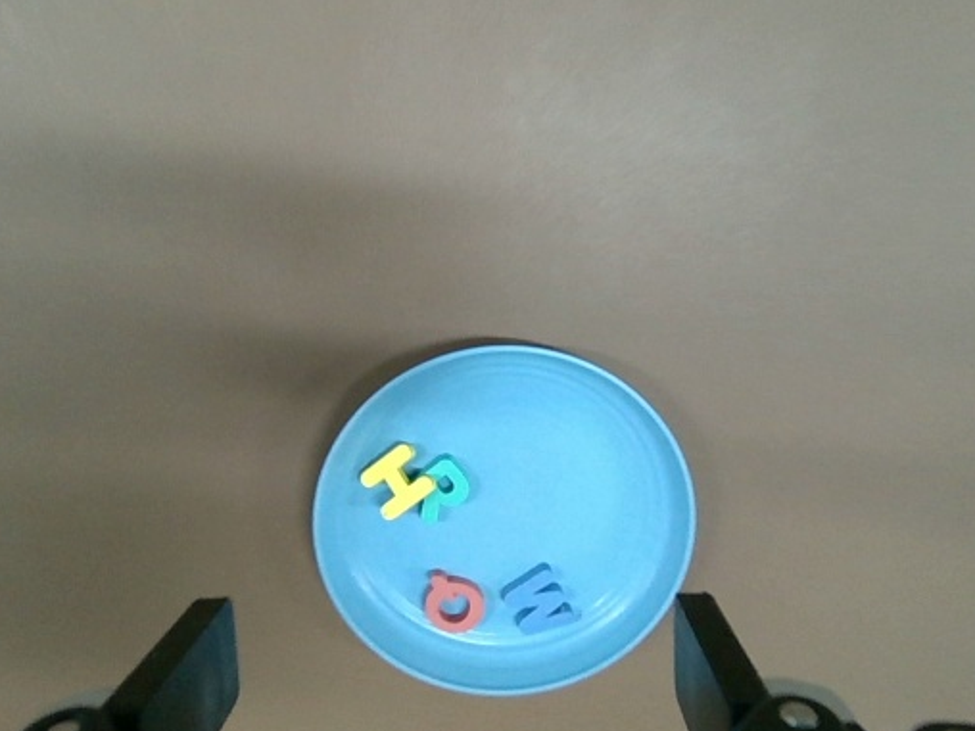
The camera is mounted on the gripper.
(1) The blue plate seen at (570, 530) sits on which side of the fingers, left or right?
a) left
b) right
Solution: b
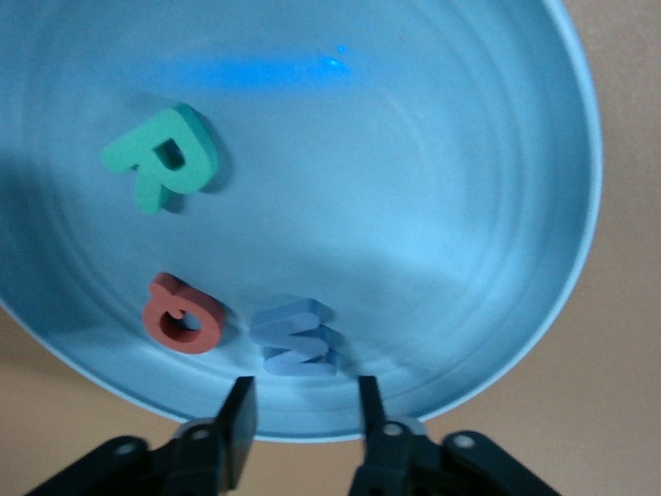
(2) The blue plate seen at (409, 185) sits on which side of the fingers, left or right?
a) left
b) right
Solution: b
